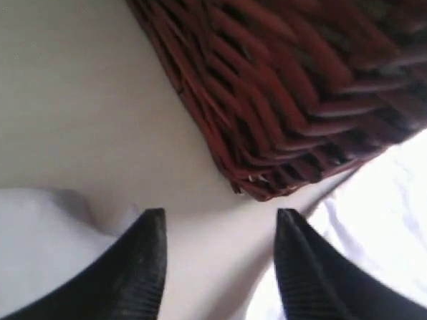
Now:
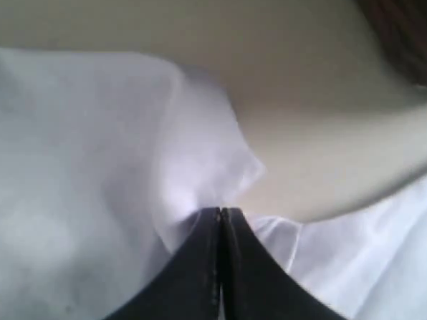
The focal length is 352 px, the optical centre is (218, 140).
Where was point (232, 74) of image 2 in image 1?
[89, 196]
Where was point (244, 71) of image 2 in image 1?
[100, 191]
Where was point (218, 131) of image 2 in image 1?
[77, 250]
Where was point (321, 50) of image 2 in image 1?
[165, 165]
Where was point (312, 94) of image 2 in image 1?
[159, 204]
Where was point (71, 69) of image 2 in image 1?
out of view
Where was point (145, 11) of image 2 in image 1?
[3, 146]
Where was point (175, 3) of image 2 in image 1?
[32, 135]
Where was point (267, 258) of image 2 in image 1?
on the gripper
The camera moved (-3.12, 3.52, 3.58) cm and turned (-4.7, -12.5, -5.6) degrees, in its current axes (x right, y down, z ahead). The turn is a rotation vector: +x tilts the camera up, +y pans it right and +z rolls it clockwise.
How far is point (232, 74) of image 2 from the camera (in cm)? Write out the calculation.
In image 1: (89, 196)
Lens distortion: small
Without the rotation = (89, 196) rotated by (4.7, 12.5, 5.6) degrees = (168, 156)
Disparity in y = 156 − 74 = 82 px
Pixels from centre = 156 − 140 = 16 px
Depth = (focal length × move down − pixels from centre × move ahead) / disparity = (352 × 3.52 − 16 × 3.58) / 82 = (1239.04 − 57.28) / 82 = 1181.76 / 82 = 14.4 cm
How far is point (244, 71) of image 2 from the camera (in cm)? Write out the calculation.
In image 1: (100, 191)
Lens distortion: small
Without the rotation = (100, 191) rotated by (4.7, 12.5, 5.6) degrees = (179, 153)
Disparity in y = 153 − 71 = 82 px
Pixels from centre = 153 − 140 = 13 px
Depth = (focal length × move down − pixels from centre × move ahead) / disparity = (352 × 3.52 − 13 × 3.58) / 82 = (1239.04 − 46.54) / 82 = 1192.5 / 82 = 14.5 cm
